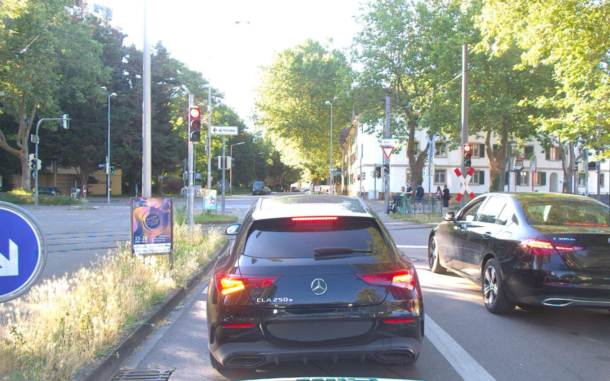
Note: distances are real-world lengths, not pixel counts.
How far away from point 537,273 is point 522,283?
269 millimetres

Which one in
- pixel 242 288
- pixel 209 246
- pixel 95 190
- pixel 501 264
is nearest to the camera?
pixel 242 288

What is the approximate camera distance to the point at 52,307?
16.1ft

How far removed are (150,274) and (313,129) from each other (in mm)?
55738

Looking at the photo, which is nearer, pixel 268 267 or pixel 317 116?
pixel 268 267

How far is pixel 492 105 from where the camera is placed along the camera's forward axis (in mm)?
33248

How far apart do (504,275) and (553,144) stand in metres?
54.5

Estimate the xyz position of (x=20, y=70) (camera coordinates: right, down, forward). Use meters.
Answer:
(-20.12, -7.75, 35.70)

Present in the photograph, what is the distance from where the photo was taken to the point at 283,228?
4.04 metres

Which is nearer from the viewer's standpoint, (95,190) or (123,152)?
(123,152)

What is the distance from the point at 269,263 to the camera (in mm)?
3857

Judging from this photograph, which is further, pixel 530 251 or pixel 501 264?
pixel 501 264

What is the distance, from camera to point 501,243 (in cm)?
633

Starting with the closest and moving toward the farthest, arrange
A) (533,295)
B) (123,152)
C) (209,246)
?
(533,295) < (209,246) < (123,152)

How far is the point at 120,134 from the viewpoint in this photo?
55.6 meters

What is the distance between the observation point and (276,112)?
6590cm

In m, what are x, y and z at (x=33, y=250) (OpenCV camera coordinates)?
(-1.88, 0.41, 3.49)

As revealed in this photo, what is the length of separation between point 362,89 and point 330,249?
41.0m

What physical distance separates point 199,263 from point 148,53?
3.55 meters

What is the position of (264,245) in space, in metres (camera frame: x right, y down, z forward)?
(-0.35, 0.42, 3.93)

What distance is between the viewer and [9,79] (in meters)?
40.1

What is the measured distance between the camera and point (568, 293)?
5.27 m

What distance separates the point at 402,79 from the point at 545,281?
45.5 meters
